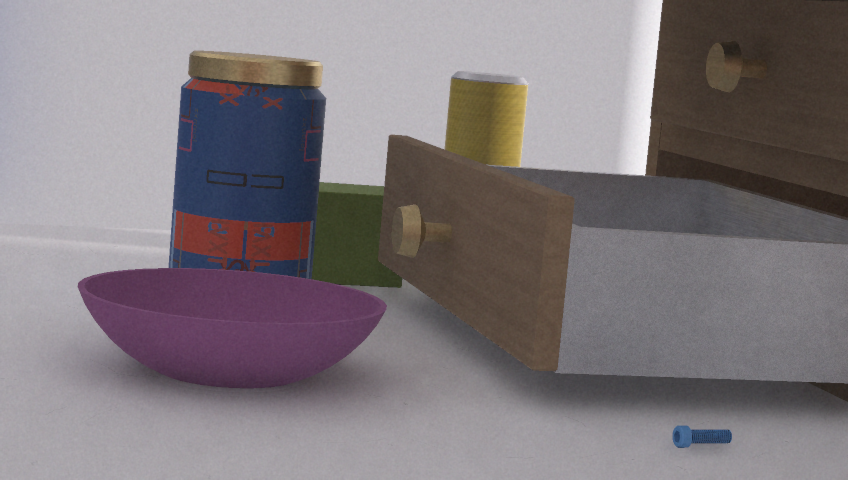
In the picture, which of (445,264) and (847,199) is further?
(847,199)

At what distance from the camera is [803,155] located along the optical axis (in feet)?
2.979

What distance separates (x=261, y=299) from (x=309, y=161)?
4.84 inches

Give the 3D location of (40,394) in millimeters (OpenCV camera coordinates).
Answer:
(-159, 64, 715)

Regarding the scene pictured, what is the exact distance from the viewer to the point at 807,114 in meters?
0.880

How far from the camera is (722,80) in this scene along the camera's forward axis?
91.8 cm

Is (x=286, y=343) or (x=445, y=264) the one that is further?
(x=445, y=264)

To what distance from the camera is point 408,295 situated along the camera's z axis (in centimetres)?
105.3

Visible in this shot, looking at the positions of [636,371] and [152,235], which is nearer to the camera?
[636,371]

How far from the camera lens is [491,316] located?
0.823 metres

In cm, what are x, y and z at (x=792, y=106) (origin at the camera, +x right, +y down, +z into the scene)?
(19.2, -6.9, 89.7)

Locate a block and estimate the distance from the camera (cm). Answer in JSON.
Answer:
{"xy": [350, 236], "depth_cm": 106.6}

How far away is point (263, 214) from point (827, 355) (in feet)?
1.019

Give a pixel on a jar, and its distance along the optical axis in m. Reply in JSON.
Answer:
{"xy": [248, 164], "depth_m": 0.925}

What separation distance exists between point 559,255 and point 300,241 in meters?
0.230

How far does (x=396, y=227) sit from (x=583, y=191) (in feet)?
0.680

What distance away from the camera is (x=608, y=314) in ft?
2.523

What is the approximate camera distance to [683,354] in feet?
2.562

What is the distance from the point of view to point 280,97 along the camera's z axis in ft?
3.032
